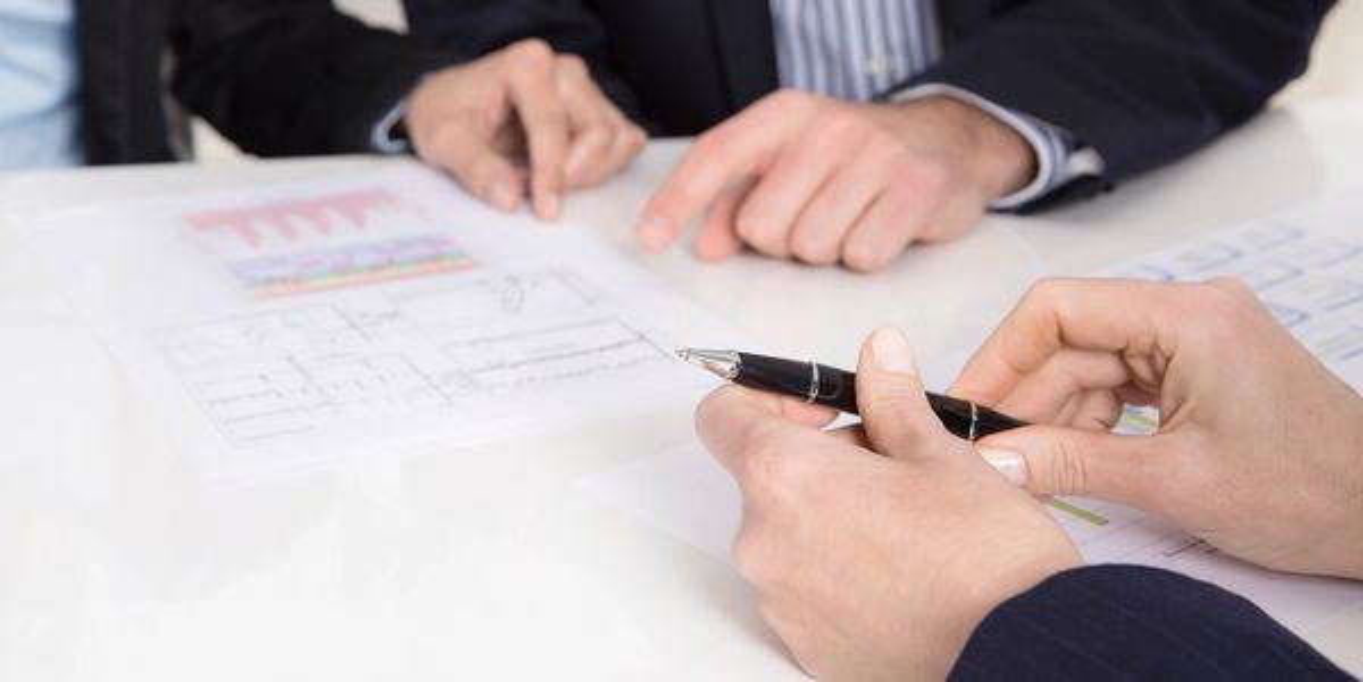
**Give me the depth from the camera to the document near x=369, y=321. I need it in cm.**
97.6 cm

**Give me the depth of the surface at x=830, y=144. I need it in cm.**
106.2 cm

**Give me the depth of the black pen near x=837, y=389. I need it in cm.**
79.1 cm

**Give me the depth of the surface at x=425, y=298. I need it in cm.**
99.9 cm

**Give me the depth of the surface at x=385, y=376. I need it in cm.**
92.2 cm

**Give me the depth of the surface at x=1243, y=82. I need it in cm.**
120.3 cm

